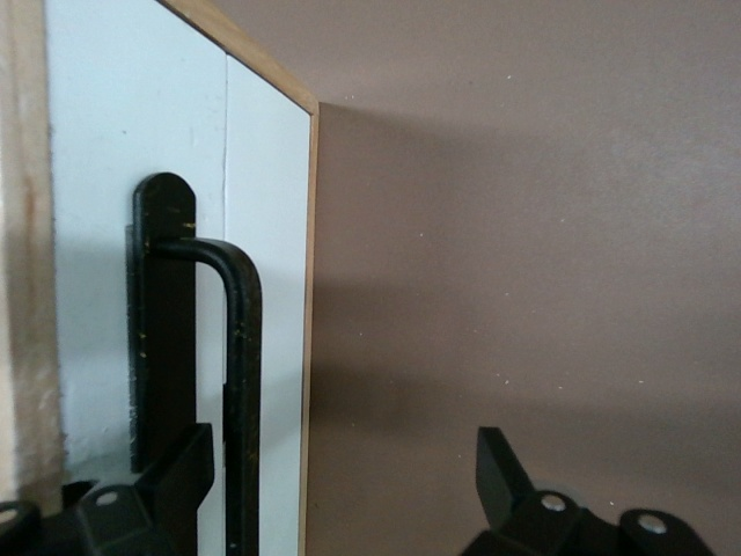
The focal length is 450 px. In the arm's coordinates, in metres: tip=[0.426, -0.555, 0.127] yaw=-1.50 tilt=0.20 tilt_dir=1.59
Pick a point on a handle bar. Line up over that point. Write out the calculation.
Handle bar: at (241, 383)
Spot straight below the gripper: (400, 359)
Offset right in the picture ≈ -0.025 m
Offset up in the picture ≈ 0.034 m (measured in the arm's xy plane; from this camera angle, the point appears below the landing spot)
Picture right, in the arm's axes = (cos(yaw), sin(yaw)) = (cos(-1.50), sin(-1.50)) = (0.071, -0.997)
Picture up, in the arm's axes = (-sin(yaw), cos(yaw)) = (0.997, 0.071)
Move = offset right × picture right + offset up × picture up = -0.025 × (0.071, -0.997) + 0.034 × (0.997, 0.071) = (0.032, 0.027) m
Goal = tip + move = (0.426, -0.555) + (0.032, 0.027) = (0.458, -0.528) m
Distance to move = √(0.032² + 0.027²) = 0.042 m
Lined up before the move (within 0.02 m)? 0.042 ≥ 0.02, so no
